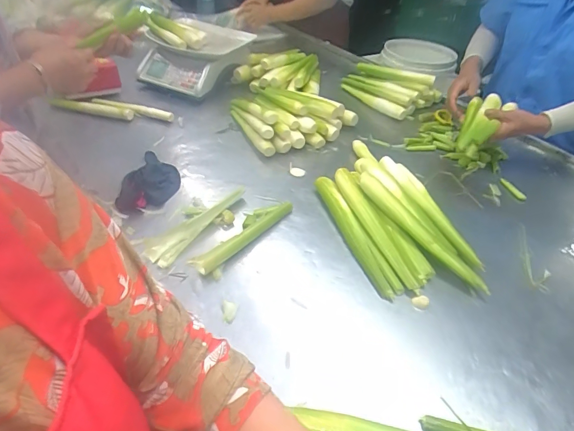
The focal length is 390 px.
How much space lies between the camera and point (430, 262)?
0.674 metres

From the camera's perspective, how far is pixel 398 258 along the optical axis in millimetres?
676

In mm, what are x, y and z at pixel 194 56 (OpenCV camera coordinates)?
(-246, -424, 1028)

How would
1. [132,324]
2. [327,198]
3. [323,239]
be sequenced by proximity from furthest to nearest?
[327,198] > [323,239] > [132,324]

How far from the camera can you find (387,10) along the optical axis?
1965 mm

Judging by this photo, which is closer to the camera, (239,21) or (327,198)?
(327,198)

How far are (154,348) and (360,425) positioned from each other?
0.292 m

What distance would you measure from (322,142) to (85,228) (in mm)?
779

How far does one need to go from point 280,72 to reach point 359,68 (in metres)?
0.294

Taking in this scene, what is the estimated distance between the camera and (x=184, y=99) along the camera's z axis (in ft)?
3.444

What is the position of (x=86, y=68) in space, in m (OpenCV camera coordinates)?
(-0.356, -0.261, 0.681)

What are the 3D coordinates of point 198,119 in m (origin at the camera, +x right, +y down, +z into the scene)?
(-0.228, -0.247, 0.989)

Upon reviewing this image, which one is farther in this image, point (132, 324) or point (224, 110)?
point (224, 110)

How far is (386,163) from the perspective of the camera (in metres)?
0.849

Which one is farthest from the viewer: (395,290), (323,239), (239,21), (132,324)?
(239,21)

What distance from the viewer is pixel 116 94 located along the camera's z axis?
1074 mm

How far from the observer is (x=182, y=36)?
42.61 inches

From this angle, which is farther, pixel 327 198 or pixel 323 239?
pixel 327 198

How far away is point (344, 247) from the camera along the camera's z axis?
71.0 cm

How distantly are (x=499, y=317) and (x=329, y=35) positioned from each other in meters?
1.187

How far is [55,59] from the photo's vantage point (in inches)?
25.38

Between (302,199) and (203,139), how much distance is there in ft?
1.008

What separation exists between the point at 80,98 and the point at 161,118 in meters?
0.232
